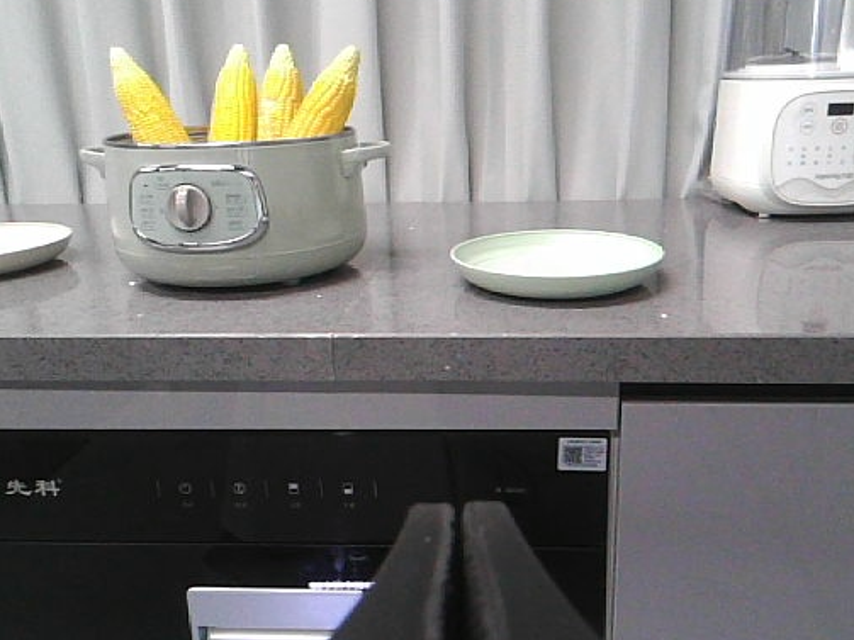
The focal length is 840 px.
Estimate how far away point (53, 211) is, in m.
1.240
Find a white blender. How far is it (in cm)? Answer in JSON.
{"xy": [809, 102], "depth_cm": 97.3}
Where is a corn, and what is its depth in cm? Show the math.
Pixel: (236, 99)
Edges: (215, 91), (257, 95)
Size in pixels = √((257 - 215)² + (95 - 91)²) = 42 px
Physical size ≈ 4.4 cm
Distance from the camera = focal length · physical size / size in pixels = 840 · 4.4 / 42 = 88.0 cm
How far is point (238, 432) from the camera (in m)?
0.707
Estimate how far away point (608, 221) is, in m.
1.068
